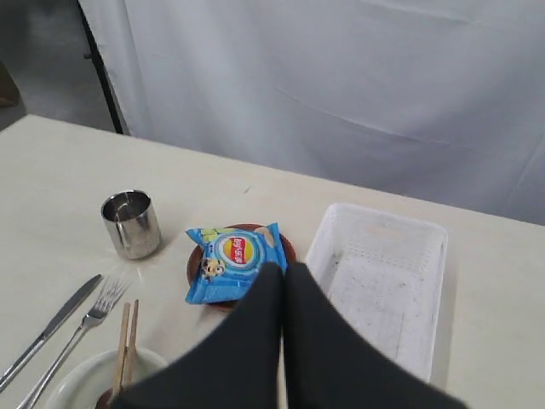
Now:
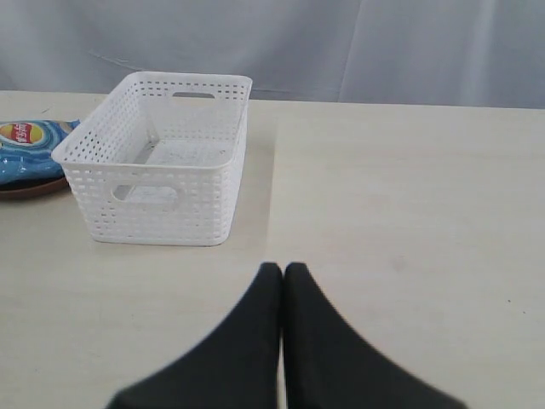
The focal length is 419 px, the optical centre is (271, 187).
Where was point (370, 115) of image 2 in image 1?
out of view
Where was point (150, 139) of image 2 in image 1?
[334, 252]
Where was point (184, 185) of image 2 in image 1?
hidden
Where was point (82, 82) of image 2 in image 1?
[266, 118]
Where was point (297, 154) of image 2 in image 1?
[480, 306]
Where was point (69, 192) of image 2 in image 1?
hidden
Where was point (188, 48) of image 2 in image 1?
[370, 101]
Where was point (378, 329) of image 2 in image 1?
out of view
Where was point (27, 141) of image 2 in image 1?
[242, 261]
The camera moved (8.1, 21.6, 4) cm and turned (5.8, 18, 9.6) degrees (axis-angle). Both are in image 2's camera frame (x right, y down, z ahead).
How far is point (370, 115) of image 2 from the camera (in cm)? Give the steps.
In image 1: out of view, so can't triangulate
Depth: about 63.0 cm
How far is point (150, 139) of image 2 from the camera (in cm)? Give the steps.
In image 1: (334, 252)
Lens distortion: small
Corrected for the turn = (334, 252) rotated by (-5.8, -18, -9.6) degrees = (216, 296)
Parallax in y = 296 - 139 = 157 px
Pixels from centre = 296 - 187 = 109 px
Depth = (focal length * move down - pixels from centre * move ahead) / parallax = (419 * 21.6 - 109 * 4) / 157 = (9050.4 - 436) / 157 = 8614.4 / 157 = 54.9 cm
